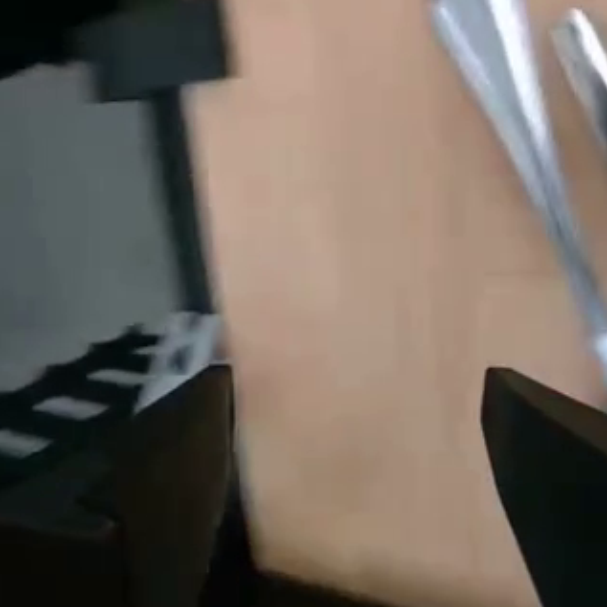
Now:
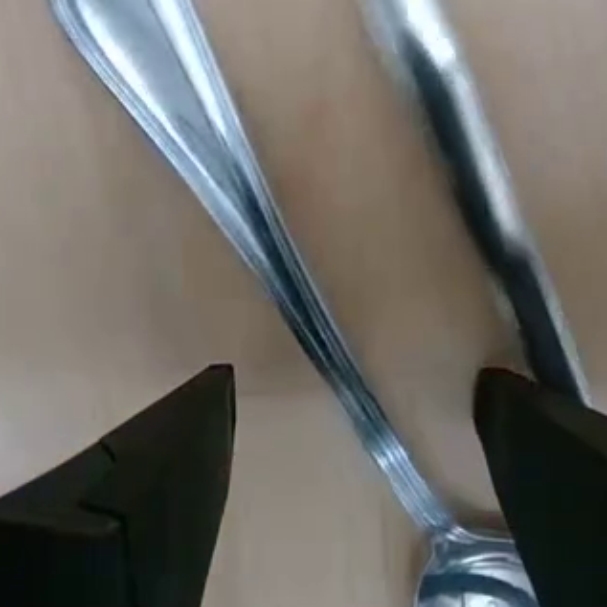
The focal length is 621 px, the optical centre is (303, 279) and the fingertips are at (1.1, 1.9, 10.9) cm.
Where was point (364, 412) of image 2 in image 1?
[586, 298]
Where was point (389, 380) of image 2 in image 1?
out of view
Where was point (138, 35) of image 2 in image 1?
[480, 31]
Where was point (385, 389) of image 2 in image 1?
[604, 285]
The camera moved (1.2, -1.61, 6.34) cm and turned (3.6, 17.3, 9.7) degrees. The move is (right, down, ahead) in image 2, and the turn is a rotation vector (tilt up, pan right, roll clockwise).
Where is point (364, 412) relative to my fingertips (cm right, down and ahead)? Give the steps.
Same point in image 1: (586, 298)
Lens distortion: small
Corrected for the turn = (586, 298) rotated by (-3.6, -17.3, -9.7) degrees = (385, 305)
Shift in y = 305 - 412 = -107 px
Pixels from centre = 305 - 279 = 26 px
Depth = (focal length · move down - pixels from centre · move ahead) / shift = (621 · (-1.61) - 26 · 6.34) / (-107) = (-999.81 - 164.84) / (-107) = -1164.65 / (-107) = 10.9 cm
Right of the camera = (x - centre x) · depth / focal length = (364 - 303) · 10.9 / 621 = 1.1 cm
Down from the camera = (y - centre y) · depth / focal length = (412 - 279) · 10.9 / 621 = 2.3 cm
From the fingertips = (right, down, depth) - fingertips = (1.1, 2.3, 10.9) - (1.1, 1.9, 10.9) = (0.0, 0.4, 0.0) cm
Between the fingers? yes
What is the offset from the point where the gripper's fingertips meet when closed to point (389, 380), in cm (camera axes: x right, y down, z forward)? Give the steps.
Same point in image 1: out of view, so can't triangulate
Depth ≈ 10.7 cm
Right of the camera = (x - centre x) · depth / focal length = (389 - 303) · 10.7 / 621 = 1.5 cm
Down from the camera = (y - centre y) · depth / focal length = (380 - 279) · 10.7 / 621 = 1.7 cm
From the fingertips = (right, down, depth) - fingertips = (1.5, 1.7, 10.7) - (1.1, 1.9, 10.9) = (0.4, -0.2, -0.2) cm
Between the fingers? yes
